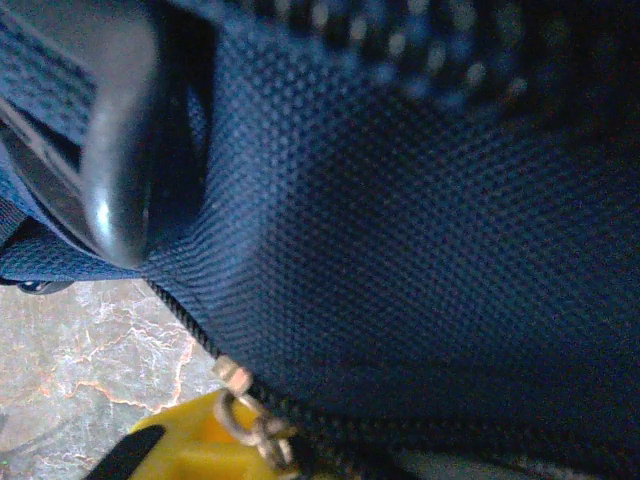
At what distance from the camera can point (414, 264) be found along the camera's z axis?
0.05 m

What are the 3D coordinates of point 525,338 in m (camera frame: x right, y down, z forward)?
(0.029, 0.015, 0.056)

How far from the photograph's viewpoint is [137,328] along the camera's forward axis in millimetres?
194

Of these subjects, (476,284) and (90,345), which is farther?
(90,345)

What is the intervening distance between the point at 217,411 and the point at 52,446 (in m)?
0.25

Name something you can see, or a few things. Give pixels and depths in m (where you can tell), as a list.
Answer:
- black plastic buckle (120, 151)
- navy cloth (400, 250): 0.053 m

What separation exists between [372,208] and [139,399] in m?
0.19

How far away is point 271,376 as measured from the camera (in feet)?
0.20

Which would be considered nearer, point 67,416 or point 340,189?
point 340,189

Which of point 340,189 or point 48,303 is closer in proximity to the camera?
point 340,189

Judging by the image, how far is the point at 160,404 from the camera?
18.2 centimetres

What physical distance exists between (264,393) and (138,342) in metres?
0.16

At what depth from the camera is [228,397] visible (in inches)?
2.69

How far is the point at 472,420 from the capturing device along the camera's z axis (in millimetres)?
55

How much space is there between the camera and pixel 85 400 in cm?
22.2

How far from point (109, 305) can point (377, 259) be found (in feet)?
0.66

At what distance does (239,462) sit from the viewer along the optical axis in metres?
0.06

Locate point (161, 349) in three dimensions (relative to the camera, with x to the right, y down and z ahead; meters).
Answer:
(-0.076, 0.053, 0.182)
